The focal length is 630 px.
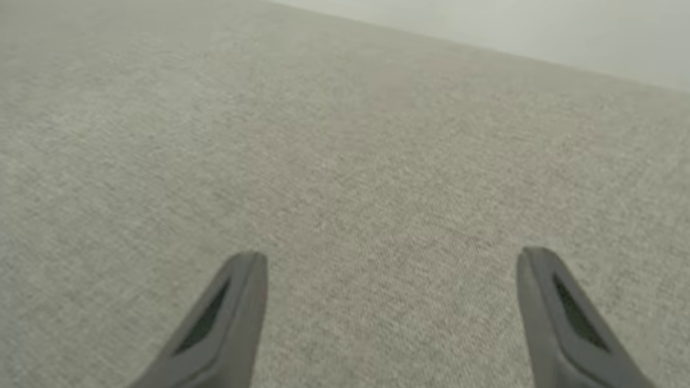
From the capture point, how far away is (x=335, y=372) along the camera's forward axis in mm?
139

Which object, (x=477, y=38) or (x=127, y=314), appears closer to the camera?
(x=127, y=314)

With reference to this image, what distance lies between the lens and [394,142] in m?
0.225

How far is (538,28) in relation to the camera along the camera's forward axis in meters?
0.495

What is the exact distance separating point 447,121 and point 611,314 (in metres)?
0.113

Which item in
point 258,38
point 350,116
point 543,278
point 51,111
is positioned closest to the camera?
point 543,278

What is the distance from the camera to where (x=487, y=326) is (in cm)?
14.5

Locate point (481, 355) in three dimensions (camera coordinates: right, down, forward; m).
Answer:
(0.031, 0.037, 0.138)

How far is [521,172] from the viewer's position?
0.203 metres

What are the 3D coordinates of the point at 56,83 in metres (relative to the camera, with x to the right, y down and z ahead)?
(-0.127, -0.048, 0.297)

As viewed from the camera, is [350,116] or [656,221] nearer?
[656,221]

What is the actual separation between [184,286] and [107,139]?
96mm

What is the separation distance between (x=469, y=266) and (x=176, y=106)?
0.151m

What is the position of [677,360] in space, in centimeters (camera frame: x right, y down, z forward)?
(7.4, 3.7, 13.0)

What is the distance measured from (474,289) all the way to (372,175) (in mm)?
64

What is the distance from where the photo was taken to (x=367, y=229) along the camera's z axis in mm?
182

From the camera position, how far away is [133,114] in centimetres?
26.0

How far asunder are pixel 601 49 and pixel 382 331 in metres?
0.396

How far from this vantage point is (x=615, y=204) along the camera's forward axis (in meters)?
0.183

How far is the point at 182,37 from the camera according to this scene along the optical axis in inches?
13.47

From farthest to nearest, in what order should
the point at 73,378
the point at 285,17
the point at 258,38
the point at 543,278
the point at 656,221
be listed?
the point at 285,17, the point at 258,38, the point at 656,221, the point at 73,378, the point at 543,278

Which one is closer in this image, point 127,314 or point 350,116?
point 127,314
